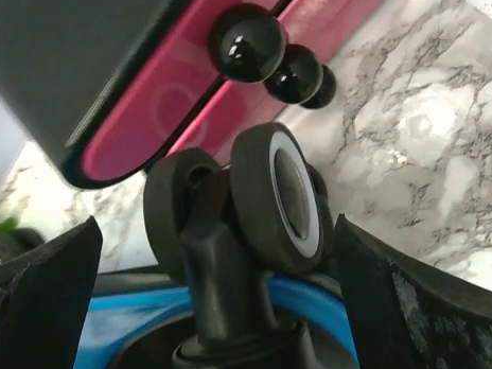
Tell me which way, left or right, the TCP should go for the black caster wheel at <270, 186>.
Right
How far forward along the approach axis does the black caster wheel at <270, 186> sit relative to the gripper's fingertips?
Roughly 0.010 metres
